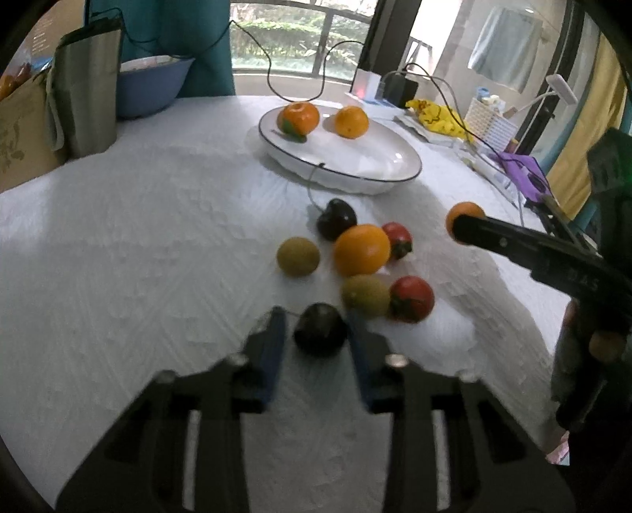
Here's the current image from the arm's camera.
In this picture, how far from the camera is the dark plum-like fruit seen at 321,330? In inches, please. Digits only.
4.3

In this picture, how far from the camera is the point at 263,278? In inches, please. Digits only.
5.5

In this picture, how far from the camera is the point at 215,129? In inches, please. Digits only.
9.5

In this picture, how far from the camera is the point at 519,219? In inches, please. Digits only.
11.1

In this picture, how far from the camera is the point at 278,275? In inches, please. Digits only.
5.7

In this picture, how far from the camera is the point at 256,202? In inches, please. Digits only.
7.0

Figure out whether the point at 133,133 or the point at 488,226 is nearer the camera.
point at 488,226

